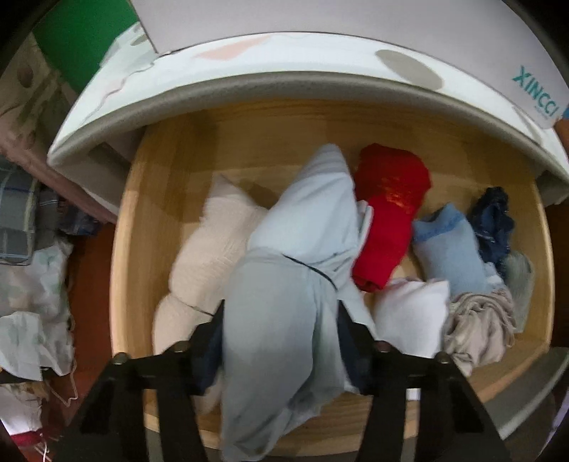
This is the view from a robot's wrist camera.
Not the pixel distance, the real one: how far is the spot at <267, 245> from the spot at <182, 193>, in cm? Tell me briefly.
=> The straight-line distance between the spot at <267, 245> and the spot at <182, 193> is 13.2 cm.
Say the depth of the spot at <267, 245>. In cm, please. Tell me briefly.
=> The spot at <267, 245> appears at a camera distance of 10.6 cm.
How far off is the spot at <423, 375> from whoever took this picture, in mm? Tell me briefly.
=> The distance from the camera to the spot at <423, 375> is 56 mm.
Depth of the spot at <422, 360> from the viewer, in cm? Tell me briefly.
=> The spot at <422, 360> lies at roughly 6.4 cm from the camera.
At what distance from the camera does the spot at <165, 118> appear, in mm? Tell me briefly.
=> The spot at <165, 118> lies at roughly 71 mm from the camera.
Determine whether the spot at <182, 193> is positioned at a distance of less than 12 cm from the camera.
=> No
